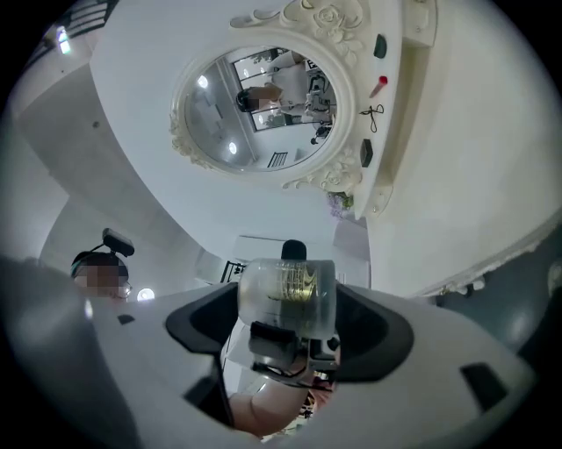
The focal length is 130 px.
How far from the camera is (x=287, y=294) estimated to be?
0.094 meters

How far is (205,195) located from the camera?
0.858 m

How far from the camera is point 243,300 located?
99 millimetres

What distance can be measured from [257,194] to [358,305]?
73.4 cm

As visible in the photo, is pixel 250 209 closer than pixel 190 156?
No

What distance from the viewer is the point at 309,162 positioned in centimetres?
44.5

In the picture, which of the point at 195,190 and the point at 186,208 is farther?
the point at 186,208

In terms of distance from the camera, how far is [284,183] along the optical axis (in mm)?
551

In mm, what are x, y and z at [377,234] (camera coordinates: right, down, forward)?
(365, 52, 459)

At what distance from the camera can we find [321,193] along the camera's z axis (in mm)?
639

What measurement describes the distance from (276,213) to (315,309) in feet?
2.630

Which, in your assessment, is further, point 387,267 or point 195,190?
point 195,190

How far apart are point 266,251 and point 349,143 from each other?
3.571ft

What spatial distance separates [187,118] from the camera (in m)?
0.365

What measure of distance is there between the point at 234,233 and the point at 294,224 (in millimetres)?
748

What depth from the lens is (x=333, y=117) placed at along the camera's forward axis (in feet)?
1.061

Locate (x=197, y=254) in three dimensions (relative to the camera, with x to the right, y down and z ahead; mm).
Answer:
(-3117, 1194, 4171)

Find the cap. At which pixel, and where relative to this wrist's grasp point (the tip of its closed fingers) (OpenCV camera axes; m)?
[287,288], offset (0.009, -0.001, -0.012)
